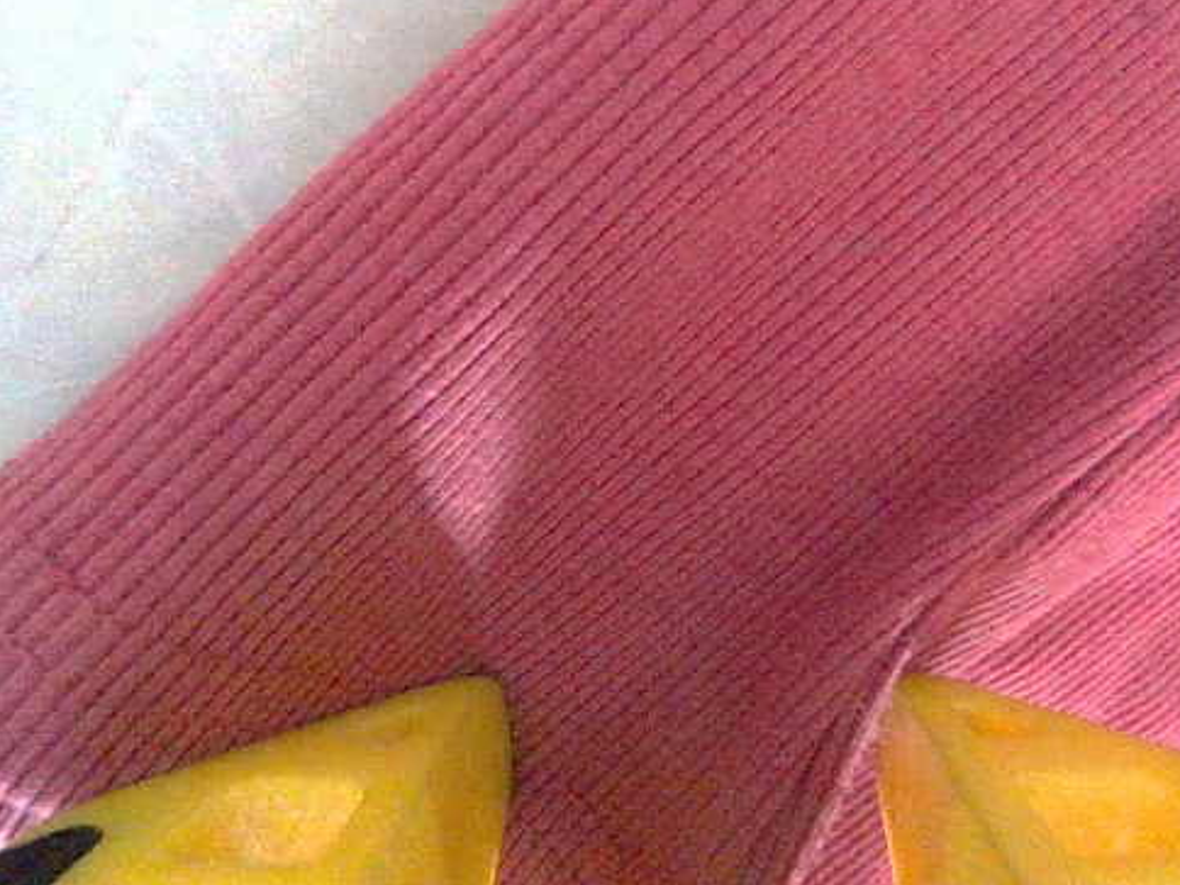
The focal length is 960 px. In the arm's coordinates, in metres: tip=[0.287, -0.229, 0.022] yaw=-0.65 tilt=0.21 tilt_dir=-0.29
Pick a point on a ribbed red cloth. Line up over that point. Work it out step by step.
Ribbed red cloth: pixel (932, 262)
Where the gripper would land: (685, 705)
Error right in the image ≈ 0.022 m
Error up in the image ≈ 0.044 m
Image right, in the arm's axes = (cos(yaw), sin(yaw)) = (cos(-0.65), sin(-0.65)) = (0.796, -0.605)
Image up, in the arm's axes = (-sin(yaw), cos(yaw)) = (0.605, 0.796)
Move = error right · image right + error up · image up = 0.022 · (0.796, -0.605) + 0.044 · (0.605, 0.796) = (0.044, 0.022) m
Goal = tip + move = (0.287, -0.229) + (0.044, 0.022) = (0.331, -0.207) m
Length of the move = √(0.044² + 0.022²) = 0.049 m
Lined up to begin with (within 0.02 m)? 0.049 ≥ 0.02, so no
